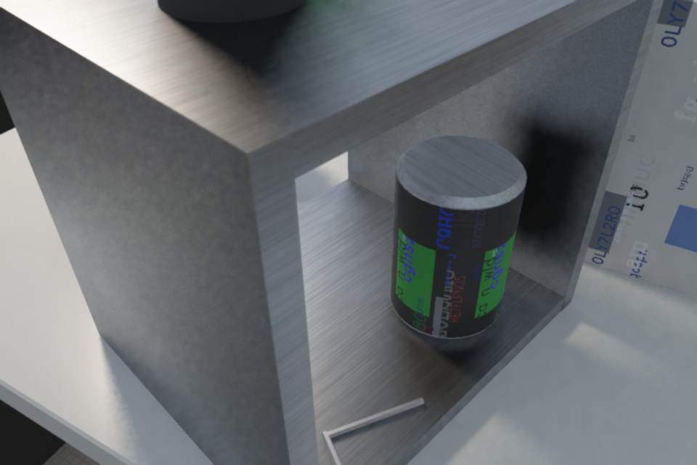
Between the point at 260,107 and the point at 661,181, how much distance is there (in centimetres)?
32.6

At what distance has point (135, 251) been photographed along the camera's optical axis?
25.4 centimetres

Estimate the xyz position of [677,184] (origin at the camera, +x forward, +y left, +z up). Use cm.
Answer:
(39.1, -21.5, 3.2)

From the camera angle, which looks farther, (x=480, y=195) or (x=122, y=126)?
(x=480, y=195)

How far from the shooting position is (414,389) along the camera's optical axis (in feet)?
1.160

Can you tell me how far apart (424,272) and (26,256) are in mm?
324

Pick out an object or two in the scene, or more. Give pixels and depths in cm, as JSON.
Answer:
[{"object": "can", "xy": [454, 233], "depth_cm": 32.6}]

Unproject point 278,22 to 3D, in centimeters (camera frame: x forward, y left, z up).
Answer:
(21.7, 2.5, 7.6)

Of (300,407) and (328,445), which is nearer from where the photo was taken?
(300,407)

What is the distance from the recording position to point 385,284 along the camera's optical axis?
16.68 inches

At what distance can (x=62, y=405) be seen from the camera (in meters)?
0.365

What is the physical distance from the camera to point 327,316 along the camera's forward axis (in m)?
0.400

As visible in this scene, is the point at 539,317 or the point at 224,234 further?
the point at 539,317

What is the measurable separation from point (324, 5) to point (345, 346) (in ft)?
0.716

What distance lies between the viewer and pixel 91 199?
0.873ft

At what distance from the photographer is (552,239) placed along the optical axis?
396mm

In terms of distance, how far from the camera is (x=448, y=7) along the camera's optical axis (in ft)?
0.747

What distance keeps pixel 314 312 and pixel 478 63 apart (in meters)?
0.239
